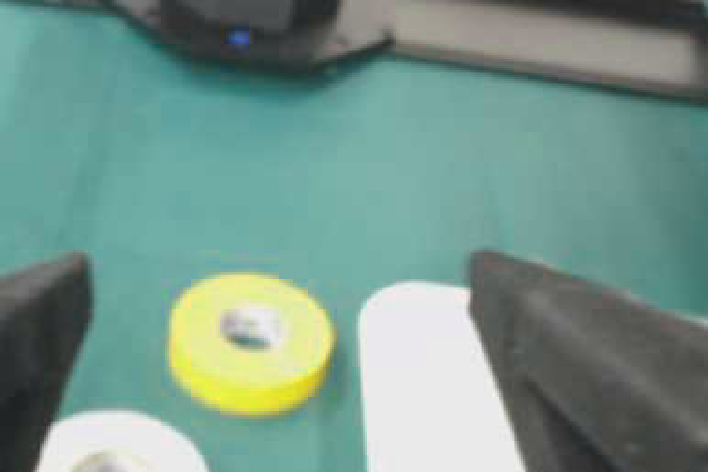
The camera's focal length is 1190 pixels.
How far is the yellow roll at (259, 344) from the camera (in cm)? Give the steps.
True size ≈ 7.3 cm
Endpoints: (169, 344), (332, 344)
Size in pixels = 332 - 169 = 163 px
Distance from the camera = focal length × true size / size in pixels = 1190 × 7.3 / 163 = 53.3 cm
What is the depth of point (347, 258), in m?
0.620
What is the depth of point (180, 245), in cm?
60.4
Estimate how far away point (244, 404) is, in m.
0.513
